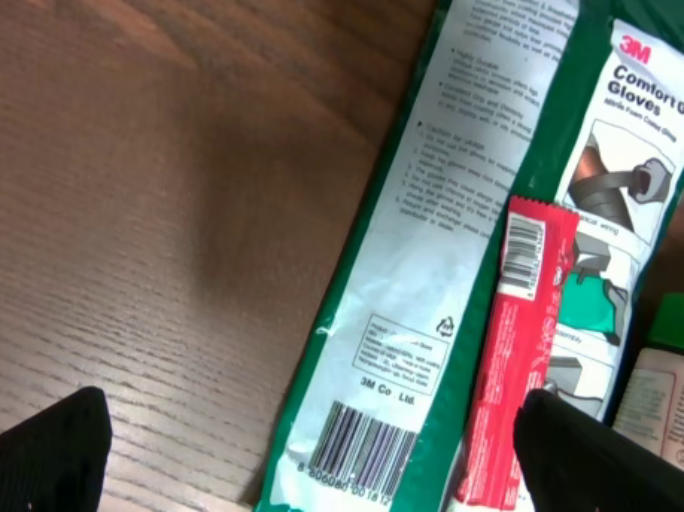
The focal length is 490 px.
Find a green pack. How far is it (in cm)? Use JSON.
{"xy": [568, 81], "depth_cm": 20.0}
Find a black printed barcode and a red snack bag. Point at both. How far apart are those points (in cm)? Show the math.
Black printed barcode: at (362, 450), depth ≈ 19.2 cm
Red snack bag: at (541, 224), depth ≈ 19.6 cm
Gap in the image plane ≈ 11.6 cm
Depth gap = 19.6 - 19.2 = 0.4 cm
Straight-line distance = sqrt(gap in the image plane^2 + depth gap^2) = sqrt(11.6^2 + 0.4^2) = 11.6 cm
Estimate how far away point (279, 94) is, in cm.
19.8
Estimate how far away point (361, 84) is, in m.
0.203
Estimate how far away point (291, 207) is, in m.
0.200
